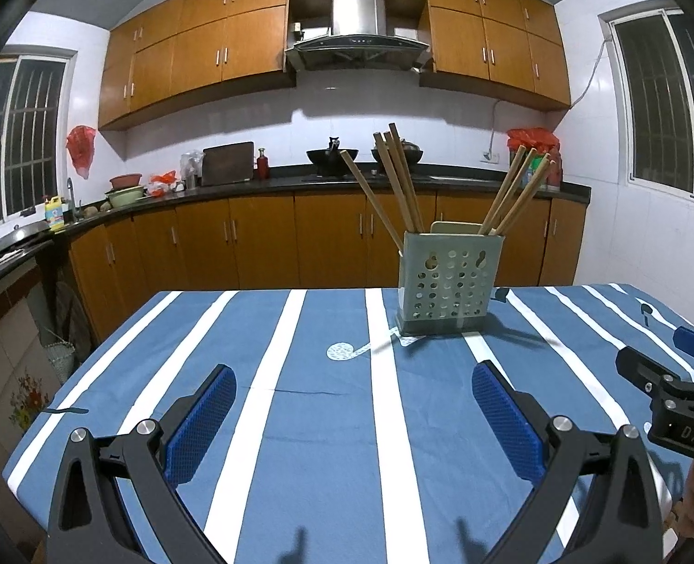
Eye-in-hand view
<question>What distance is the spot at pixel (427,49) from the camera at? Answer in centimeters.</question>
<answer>That's 123.3 centimeters.</answer>
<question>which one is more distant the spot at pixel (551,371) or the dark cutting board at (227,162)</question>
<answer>the dark cutting board at (227,162)</answer>
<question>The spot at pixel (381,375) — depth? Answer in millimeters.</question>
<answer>The depth is 308 millimeters.</answer>
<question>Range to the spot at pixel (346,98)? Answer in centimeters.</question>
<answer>The spot at pixel (346,98) sits about 172.5 centimeters away.</answer>
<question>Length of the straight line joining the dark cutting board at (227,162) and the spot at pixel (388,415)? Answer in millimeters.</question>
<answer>I'd say 2092 millimeters.</answer>
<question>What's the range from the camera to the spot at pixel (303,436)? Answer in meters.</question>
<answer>About 0.231 meters.</answer>
